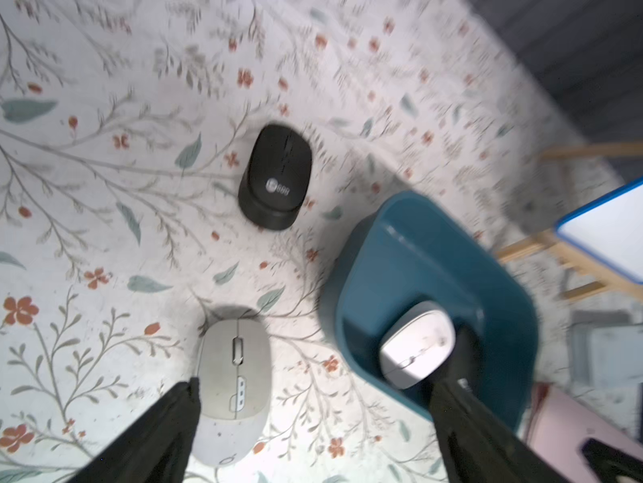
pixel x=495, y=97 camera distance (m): 0.430
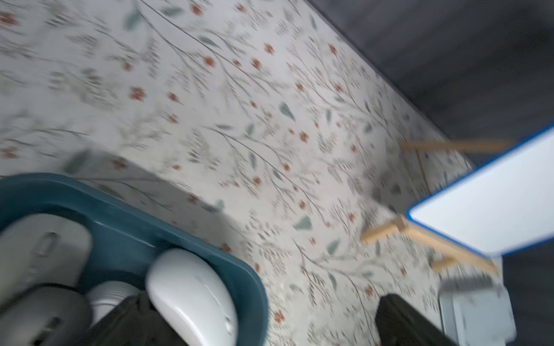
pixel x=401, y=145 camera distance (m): 0.515
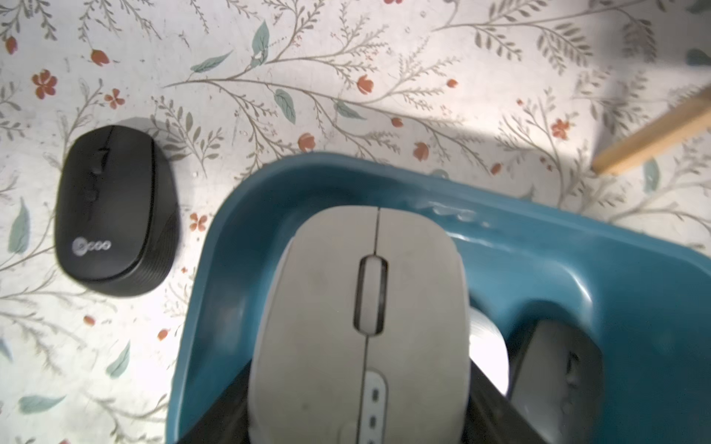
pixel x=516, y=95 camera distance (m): 0.169
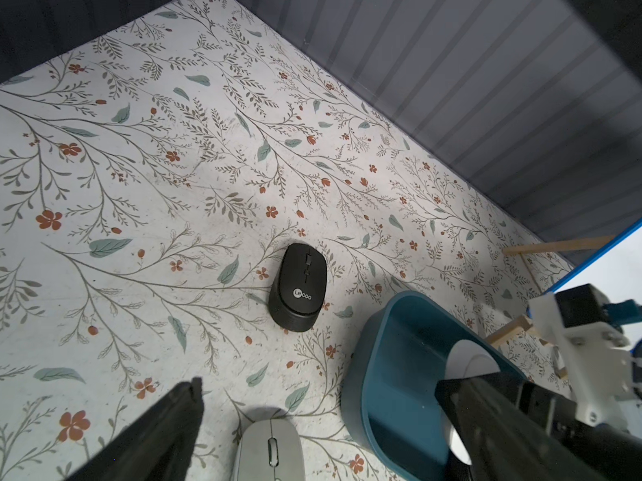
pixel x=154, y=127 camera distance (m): 0.331
